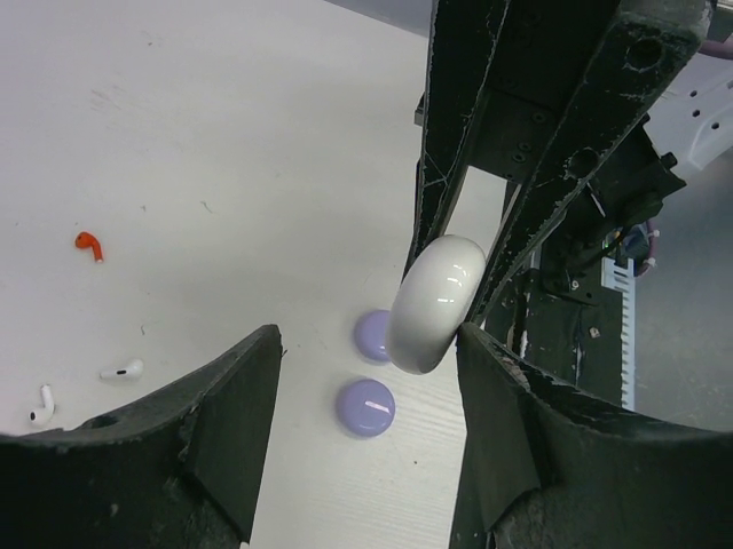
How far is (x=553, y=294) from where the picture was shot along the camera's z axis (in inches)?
19.05

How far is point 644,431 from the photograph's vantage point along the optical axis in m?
0.061

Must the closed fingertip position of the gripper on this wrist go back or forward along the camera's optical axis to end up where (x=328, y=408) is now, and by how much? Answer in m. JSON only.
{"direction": "forward", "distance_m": 0.247}

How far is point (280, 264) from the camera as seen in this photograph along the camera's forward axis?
1.452 feet

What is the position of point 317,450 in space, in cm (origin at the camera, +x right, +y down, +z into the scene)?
(-4.7, 15.1, 38.0)

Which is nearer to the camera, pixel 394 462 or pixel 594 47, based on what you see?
pixel 594 47

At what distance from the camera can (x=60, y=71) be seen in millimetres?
483

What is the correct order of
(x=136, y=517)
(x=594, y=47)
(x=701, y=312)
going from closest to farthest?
(x=136, y=517) → (x=594, y=47) → (x=701, y=312)

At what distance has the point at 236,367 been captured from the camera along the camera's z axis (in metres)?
0.102

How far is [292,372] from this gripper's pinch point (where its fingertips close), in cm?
27.2

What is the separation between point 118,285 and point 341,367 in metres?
0.217

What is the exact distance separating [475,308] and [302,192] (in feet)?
1.158

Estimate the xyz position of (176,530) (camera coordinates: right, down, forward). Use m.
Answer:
(-0.032, 0.042, 0.072)

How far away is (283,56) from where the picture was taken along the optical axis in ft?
1.835

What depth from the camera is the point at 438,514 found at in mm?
379

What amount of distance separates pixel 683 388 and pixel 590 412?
1.653ft

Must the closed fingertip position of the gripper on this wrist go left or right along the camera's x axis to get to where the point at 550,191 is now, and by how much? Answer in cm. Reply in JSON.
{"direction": "right", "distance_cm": 5.8}

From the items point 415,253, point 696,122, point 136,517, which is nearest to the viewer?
point 136,517

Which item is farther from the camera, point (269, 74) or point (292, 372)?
point (269, 74)

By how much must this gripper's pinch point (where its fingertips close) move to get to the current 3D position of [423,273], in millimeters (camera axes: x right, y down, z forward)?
(18, -19, -10)

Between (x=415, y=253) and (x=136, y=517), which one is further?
(x=415, y=253)

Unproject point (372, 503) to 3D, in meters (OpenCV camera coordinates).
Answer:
(-0.001, 0.193, 0.372)

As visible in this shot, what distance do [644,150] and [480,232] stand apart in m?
0.178

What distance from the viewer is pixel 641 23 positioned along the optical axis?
105 mm

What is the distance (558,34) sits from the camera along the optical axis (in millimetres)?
127

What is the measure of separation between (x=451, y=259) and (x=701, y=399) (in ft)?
1.595

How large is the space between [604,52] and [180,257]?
0.398m
